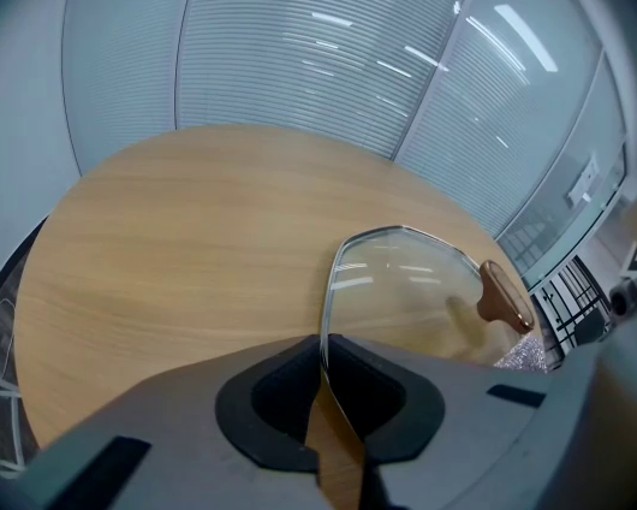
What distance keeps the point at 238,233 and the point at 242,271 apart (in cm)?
4.5

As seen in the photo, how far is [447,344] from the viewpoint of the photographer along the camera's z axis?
139 millimetres

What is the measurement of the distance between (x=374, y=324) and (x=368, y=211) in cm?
18.3

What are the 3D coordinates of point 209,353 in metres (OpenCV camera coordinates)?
(-0.065, 0.059, 0.092)

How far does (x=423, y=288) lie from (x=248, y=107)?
2.834 feet

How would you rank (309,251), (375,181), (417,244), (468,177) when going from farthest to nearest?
(468,177)
(375,181)
(417,244)
(309,251)

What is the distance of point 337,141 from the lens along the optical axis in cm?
64.1

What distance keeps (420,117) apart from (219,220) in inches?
33.52

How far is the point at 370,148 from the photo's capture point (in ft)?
2.329

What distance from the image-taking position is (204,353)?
9.1cm

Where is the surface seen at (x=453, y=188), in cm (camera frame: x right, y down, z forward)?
(72.0, -35.2, 79.4)

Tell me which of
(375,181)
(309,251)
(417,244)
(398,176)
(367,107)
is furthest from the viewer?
(367,107)

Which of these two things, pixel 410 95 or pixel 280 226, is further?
pixel 410 95

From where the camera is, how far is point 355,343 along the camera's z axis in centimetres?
9.6

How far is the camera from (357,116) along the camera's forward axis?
615mm

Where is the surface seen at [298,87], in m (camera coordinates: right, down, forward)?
(-0.078, -0.645, 0.540)

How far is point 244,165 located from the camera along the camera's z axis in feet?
0.902

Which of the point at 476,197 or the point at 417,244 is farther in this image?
the point at 476,197

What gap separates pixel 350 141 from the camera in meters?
0.693

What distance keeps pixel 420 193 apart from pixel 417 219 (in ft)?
0.649

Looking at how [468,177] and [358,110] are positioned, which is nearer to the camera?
[358,110]

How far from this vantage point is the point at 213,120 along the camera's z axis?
2.025 ft

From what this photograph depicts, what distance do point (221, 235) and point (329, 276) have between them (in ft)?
0.352
